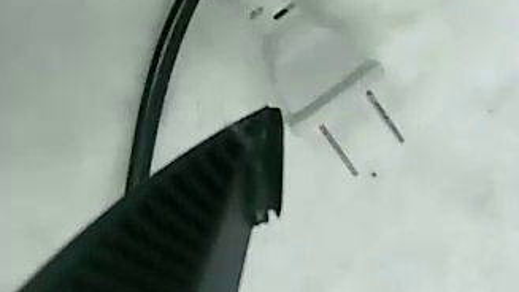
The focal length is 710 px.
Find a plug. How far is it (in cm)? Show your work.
Pixel: (324, 76)
Opposite edges: (279, 99), (338, 30)
Span in pixels = √((338 − 279)² + (99 − 30)²) = 91 px
Physical span ≈ 1.9 cm
Depth = focal length × physical span / span in pixels = 710 × 1.9 / 91 = 14.8 cm
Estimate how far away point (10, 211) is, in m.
0.16
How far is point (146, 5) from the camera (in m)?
0.15
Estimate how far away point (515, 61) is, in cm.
16.4
